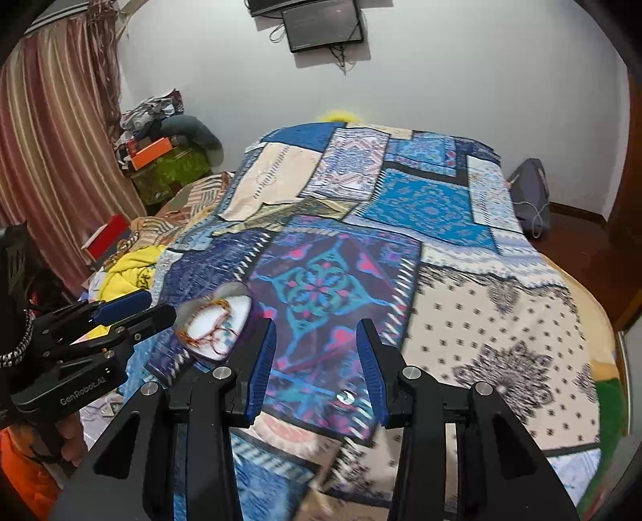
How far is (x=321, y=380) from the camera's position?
21.6 centimetres

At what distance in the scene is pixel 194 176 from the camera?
1528 mm

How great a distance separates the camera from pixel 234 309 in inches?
9.86

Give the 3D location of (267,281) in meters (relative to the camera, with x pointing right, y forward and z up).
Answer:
(-0.056, 0.302, -0.020)

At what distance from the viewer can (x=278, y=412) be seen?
0.193 m

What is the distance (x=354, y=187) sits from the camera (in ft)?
1.814

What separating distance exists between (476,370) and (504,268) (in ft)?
0.468

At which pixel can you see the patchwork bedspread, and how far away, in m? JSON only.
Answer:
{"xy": [401, 209], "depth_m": 0.466}

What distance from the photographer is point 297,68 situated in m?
1.070

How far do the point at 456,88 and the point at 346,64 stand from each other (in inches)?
23.71

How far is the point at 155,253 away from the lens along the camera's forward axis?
0.520 meters

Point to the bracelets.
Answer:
(209, 333)

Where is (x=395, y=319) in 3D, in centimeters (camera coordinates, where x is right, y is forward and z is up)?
(8.2, 23.5, -5.4)

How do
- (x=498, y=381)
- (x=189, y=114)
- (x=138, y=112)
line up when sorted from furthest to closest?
(x=189, y=114)
(x=138, y=112)
(x=498, y=381)

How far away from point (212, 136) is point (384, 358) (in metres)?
1.795

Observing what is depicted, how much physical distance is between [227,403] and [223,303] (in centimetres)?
20.7

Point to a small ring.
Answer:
(345, 398)

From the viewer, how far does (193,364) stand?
23.4 centimetres

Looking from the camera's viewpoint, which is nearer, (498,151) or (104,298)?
(104,298)
